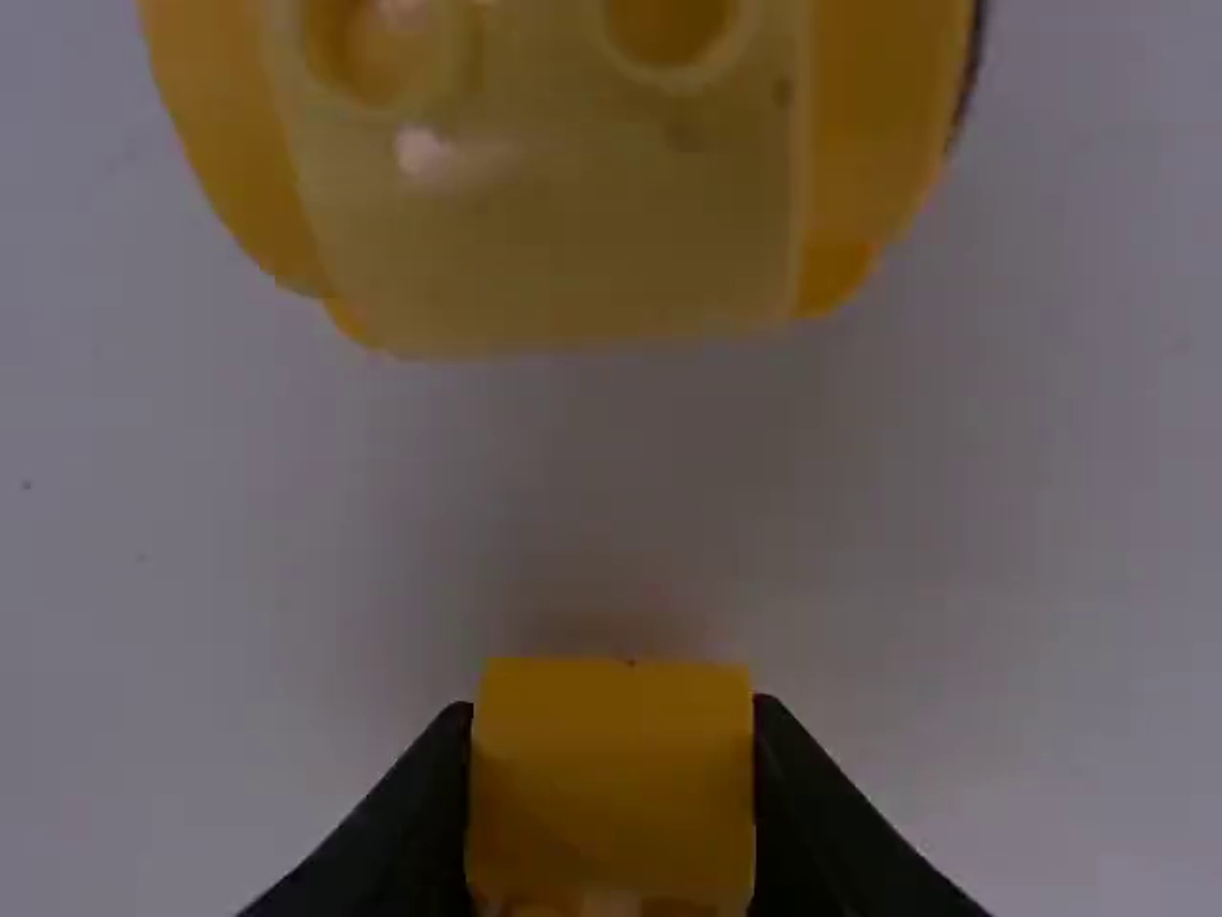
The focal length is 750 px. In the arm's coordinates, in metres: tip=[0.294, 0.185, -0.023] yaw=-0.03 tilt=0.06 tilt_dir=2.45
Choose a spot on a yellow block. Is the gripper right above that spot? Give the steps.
Yellow block: at (611, 791)
Spot straight below the gripper: (618, 741)
Gap right in the image ≈ 0.000 m
Gap up in the image ≈ 0.007 m, ignoring height (the point only appears below the landing spot because of the viewpoint)
Image right, in the arm's axes = (cos(yaw), sin(yaw)) = (cos(-0.03), sin(-0.03)) = (1.000, -0.030)
Image up, in the arm's axes = (-sin(yaw), cos(yaw)) = (0.030, 1.000)
Move = gap right * image right + gap up * image up = 0.000 * (1.000, -0.030) + 0.007 * (0.030, 1.000) = (0.000, 0.007) m
New position = tip + move = (0.294, 0.185) + (0.000, 0.007) = (0.294, 0.192) m
Length of the move = sqrt(0.000^2 + 0.007^2) = 0.007 m
Lined up (within 0.02 m)? 0.007 < 0.02, so yes
